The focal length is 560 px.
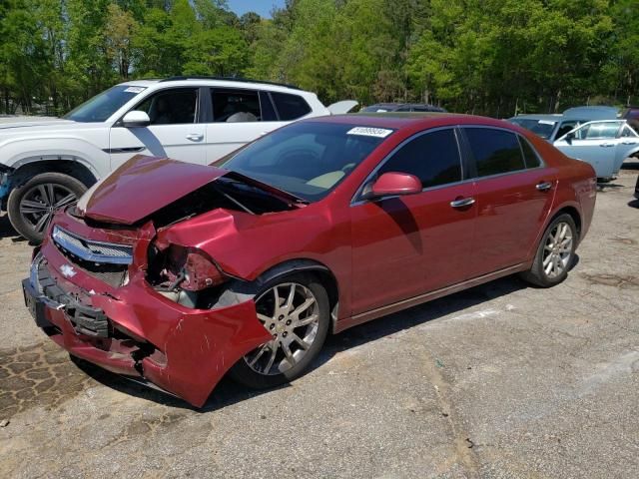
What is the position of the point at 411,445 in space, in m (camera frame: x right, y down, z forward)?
(0.49, 1.09, 2.94)

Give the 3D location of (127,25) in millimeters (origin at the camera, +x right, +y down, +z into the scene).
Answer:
(-12960, -14441, 37469)

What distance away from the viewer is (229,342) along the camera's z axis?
118 inches

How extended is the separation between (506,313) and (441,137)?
167 centimetres

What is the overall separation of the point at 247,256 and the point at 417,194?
4.88 feet

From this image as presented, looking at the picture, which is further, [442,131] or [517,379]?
[442,131]

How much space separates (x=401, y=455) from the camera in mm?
2854

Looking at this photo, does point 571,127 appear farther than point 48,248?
Yes

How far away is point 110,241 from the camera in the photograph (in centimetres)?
318

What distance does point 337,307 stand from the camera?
3668 mm

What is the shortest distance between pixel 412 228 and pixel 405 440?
1.53 metres

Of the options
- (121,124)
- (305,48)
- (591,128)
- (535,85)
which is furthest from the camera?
(305,48)

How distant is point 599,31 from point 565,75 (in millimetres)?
3145

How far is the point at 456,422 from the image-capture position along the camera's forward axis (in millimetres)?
3168

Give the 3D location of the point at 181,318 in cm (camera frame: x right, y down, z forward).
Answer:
(-71, 41, 286)

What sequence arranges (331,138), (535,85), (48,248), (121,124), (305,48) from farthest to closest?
(305,48), (535,85), (121,124), (331,138), (48,248)

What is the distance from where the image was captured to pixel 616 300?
5242 mm

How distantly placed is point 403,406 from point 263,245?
4.18ft

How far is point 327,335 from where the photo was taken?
414cm

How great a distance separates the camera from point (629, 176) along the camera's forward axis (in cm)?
1435

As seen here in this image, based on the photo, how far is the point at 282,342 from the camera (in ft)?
11.2

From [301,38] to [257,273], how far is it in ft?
173

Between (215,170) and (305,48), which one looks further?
(305,48)
